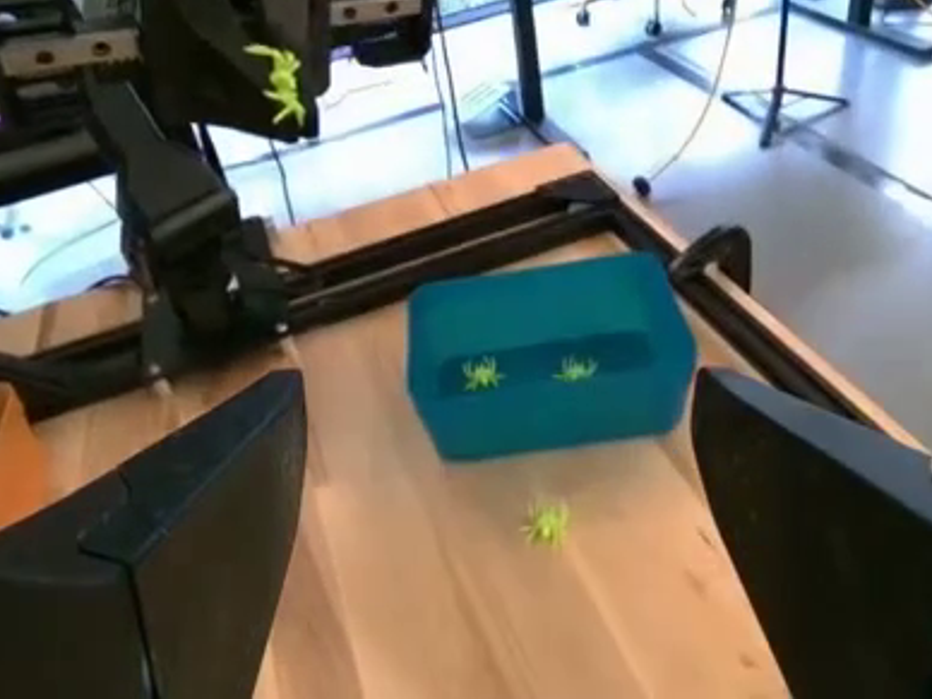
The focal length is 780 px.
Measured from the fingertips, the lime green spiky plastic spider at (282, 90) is 19 centimeters away.
